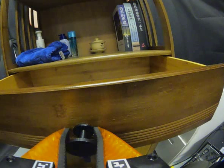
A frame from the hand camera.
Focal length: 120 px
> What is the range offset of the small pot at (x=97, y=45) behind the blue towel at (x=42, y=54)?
24 cm.
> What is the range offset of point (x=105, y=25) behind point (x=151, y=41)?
16 cm.
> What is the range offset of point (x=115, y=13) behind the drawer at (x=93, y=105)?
37 cm.
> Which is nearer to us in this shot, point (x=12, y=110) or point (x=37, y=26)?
Point (x=12, y=110).
